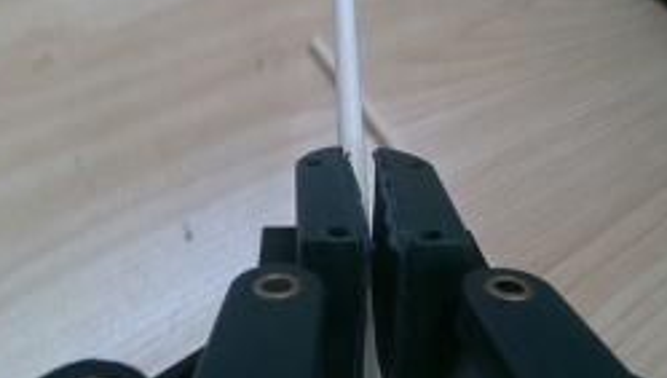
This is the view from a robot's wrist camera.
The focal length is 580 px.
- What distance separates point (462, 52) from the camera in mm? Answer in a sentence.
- Looking through the camera, point (462, 52) is about 264 mm away.
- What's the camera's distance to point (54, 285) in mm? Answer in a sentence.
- Along the camera's viewing axis, point (54, 285) is 192 mm out.
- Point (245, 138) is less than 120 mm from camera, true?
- No
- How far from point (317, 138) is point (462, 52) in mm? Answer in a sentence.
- From point (462, 52) to point (317, 138) it is 82 mm.
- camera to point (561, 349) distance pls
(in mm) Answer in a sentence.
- The image puts point (561, 349) at a depth of 64 mm.
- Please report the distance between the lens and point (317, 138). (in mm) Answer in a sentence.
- By my estimate, point (317, 138) is 233 mm from the camera.
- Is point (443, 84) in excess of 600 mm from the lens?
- No
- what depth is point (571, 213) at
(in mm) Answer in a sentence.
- The estimated depth of point (571, 213) from the camera is 241 mm.
